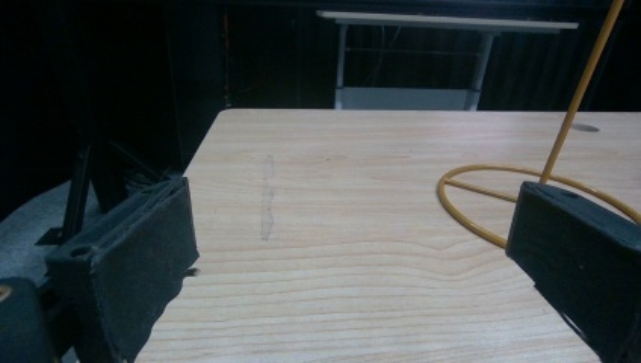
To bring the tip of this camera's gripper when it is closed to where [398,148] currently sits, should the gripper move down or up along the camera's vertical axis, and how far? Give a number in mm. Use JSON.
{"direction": "up", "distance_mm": 47}

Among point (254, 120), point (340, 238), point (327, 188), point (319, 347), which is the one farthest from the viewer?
point (254, 120)

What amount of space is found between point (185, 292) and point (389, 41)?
1.822 meters

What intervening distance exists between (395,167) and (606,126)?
0.415 m

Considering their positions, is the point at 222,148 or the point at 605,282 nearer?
the point at 605,282

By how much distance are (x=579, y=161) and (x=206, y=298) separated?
0.429m

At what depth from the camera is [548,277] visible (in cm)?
7.9

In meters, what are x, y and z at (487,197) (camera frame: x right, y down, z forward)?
(0.150, 0.014, 0.294)

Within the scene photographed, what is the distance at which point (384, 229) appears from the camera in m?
0.247

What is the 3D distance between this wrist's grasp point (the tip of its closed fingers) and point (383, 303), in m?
0.095

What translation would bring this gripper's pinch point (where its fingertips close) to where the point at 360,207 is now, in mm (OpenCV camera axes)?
(23, 14, 158)

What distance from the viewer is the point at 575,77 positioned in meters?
2.186

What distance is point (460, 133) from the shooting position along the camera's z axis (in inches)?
18.02

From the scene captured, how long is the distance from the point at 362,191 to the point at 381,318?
0.454ft

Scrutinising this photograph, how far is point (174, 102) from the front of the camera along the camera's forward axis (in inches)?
48.93

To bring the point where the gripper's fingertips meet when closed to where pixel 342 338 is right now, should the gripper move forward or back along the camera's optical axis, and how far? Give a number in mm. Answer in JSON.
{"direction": "forward", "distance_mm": 48}

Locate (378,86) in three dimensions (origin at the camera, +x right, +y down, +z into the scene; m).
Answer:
(0.331, -0.542, 1.870)

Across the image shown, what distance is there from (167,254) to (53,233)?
1.262m

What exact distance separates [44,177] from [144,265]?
1.400m

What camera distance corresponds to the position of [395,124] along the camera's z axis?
480 mm

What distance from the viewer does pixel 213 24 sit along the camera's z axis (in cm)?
118.9

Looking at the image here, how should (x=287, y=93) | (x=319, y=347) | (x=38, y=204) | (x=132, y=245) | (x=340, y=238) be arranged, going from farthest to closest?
1. (x=287, y=93)
2. (x=38, y=204)
3. (x=340, y=238)
4. (x=319, y=347)
5. (x=132, y=245)

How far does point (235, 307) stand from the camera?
0.176 m

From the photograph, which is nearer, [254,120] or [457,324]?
[457,324]

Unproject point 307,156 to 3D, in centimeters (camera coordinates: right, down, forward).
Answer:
(-1.4, -2.8, 36.5)

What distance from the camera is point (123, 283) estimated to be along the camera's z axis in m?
0.061

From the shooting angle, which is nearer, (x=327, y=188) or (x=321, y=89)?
(x=327, y=188)
